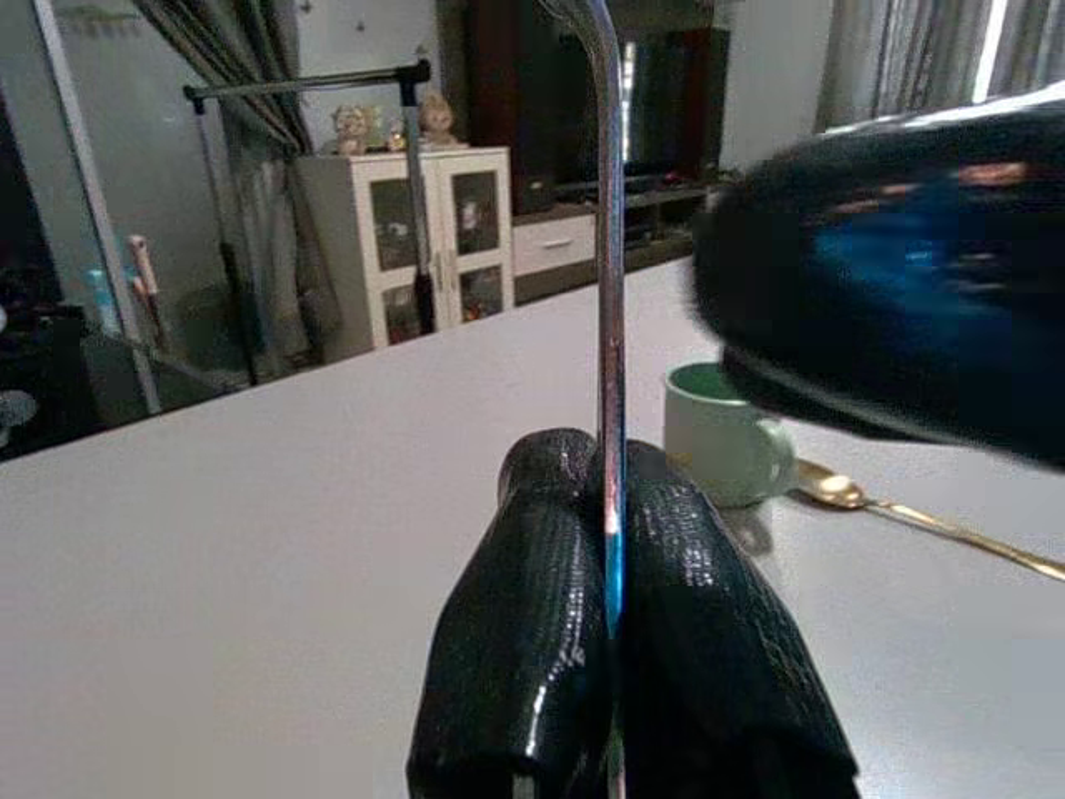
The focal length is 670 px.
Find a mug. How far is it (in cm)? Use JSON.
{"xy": [738, 453], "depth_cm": 43.4}
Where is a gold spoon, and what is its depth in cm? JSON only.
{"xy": [829, 490], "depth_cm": 45.4}
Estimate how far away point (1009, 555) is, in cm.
39.8
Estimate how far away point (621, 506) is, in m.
0.072
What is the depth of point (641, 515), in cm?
7.3
